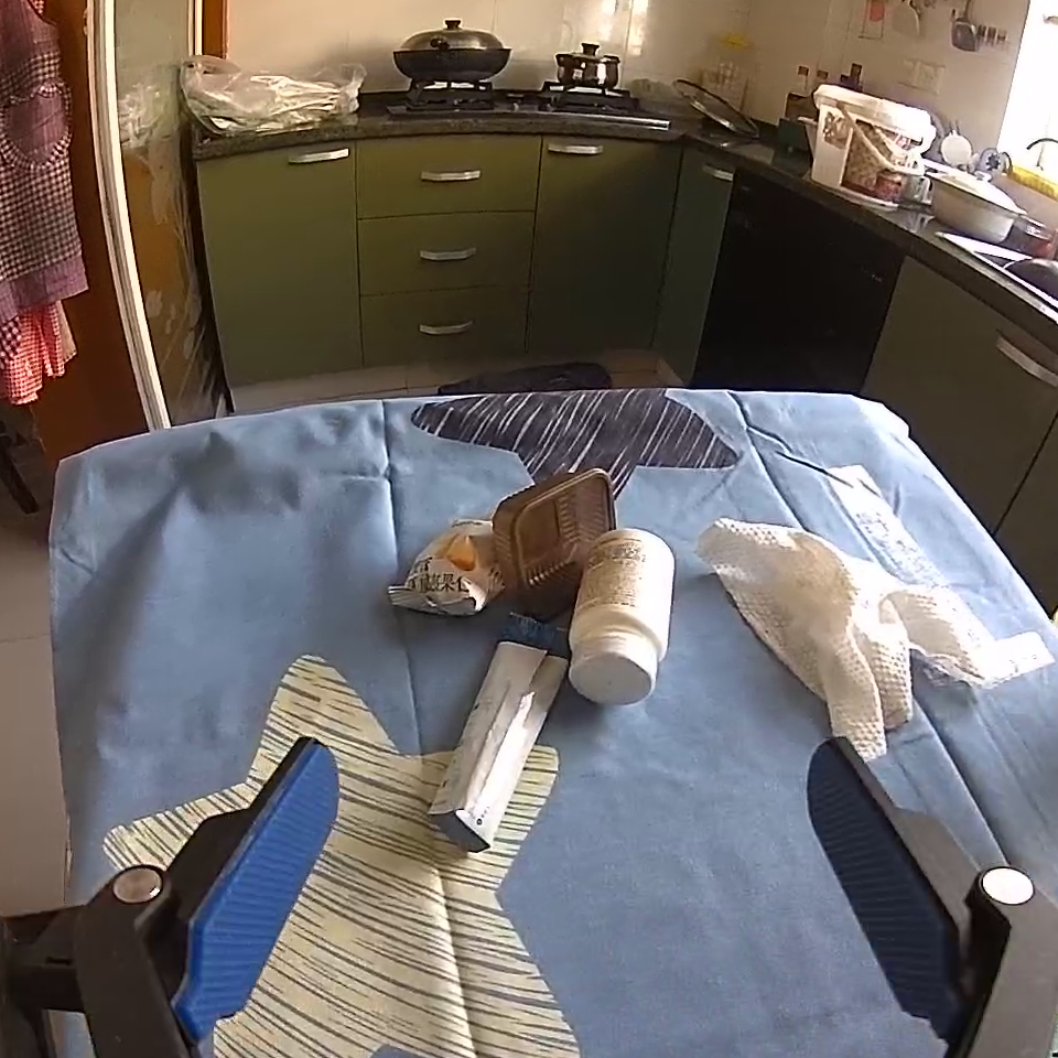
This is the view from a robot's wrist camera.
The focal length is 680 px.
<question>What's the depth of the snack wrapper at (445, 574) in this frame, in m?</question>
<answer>0.333 m.</answer>
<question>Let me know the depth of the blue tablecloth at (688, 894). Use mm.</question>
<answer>257 mm.</answer>
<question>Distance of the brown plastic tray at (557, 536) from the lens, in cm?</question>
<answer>34.2 cm.</answer>
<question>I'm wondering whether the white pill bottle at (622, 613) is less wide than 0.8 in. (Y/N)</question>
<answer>N.</answer>
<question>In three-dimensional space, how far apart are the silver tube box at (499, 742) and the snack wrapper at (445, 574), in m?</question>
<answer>0.096 m.</answer>
